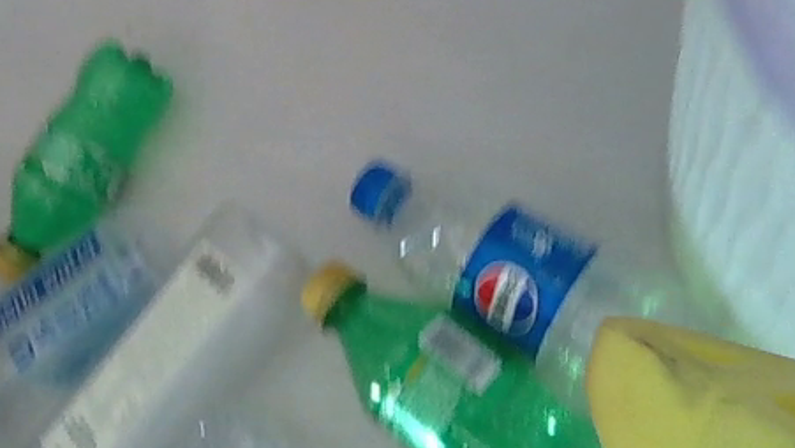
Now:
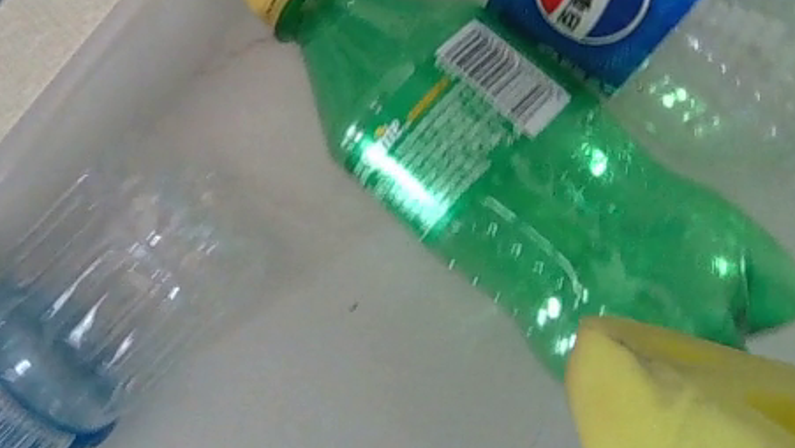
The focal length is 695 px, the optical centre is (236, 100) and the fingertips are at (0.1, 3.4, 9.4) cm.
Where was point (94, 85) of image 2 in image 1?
[207, 363]
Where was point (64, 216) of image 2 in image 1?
out of view
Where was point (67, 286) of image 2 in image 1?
out of view
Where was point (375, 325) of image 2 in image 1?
out of view
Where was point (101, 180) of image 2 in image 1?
[215, 429]
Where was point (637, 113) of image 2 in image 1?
[548, 371]
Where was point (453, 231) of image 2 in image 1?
out of view
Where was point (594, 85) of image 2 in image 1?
[515, 355]
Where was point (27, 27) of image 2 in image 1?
[163, 325]
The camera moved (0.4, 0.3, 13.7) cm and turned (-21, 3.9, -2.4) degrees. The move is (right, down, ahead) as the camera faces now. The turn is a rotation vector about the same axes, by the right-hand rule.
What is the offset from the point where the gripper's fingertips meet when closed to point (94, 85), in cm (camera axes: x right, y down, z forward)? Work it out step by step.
In image 1: (207, 363)
Lens distortion: small
Corrected for the turn = (207, 363) rotated by (21, -3.9, 2.4) degrees = (157, 95)
Parallax in x = 157 - 94 = 63 px
Pixels from centre = 157 - 236 = -79 px
Depth = (focal length × move right - pixels from centre × move ahead) / parallax = (695 × 0.4 - (-79) × 13.7) / 63 = (278 - (-1082.3)) / 63 = 1360.3 / 63 = 21.6 cm
Right of the camera = (x - centre x) × depth / focal length = (94 - 236) × 21.6 / 695 = -4.4 cm
Down from the camera = (y - centre y) × depth / focal length = (85 - 100) × 21.6 / 695 = -0.5 cm
Offset = (right, down, depth) - fingertips = (-4.4, -0.5, 21.6) - (0.1, 3.4, 9.4) = (-4.5, -3.9, 12.2) cm
Is that point where the fingertips would close? no
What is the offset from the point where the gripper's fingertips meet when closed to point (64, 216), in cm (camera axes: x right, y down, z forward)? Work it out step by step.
In image 1: out of view, so can't triangulate
Depth by eye ≈ 21.1 cm
Right of the camera = (x - centre x) × depth / focal length = (64 - 236) × 21.1 / 695 = -5.2 cm
Down from the camera = (y - centre y) × depth / focal length = (216 - 100) × 21.1 / 695 = 3.5 cm
Offset = (right, down, depth) - fingertips = (-5.2, 3.5, 21.1) - (0.1, 3.4, 9.4) = (-5.3, 0.1, 11.7) cm
Is that point where the fingertips would close? no
